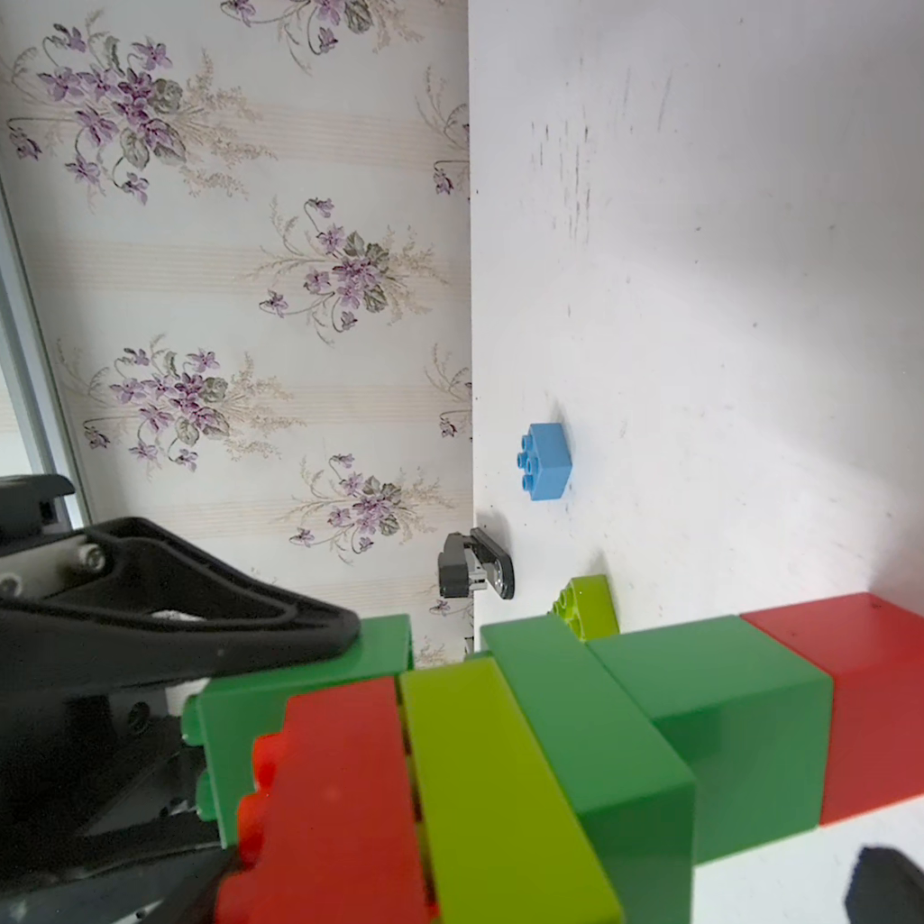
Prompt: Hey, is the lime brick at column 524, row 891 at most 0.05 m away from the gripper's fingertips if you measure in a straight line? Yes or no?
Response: Yes.

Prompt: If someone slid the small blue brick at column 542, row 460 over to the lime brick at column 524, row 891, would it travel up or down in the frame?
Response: Down.

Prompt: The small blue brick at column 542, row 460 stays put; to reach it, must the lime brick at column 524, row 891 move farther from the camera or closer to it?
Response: Farther.

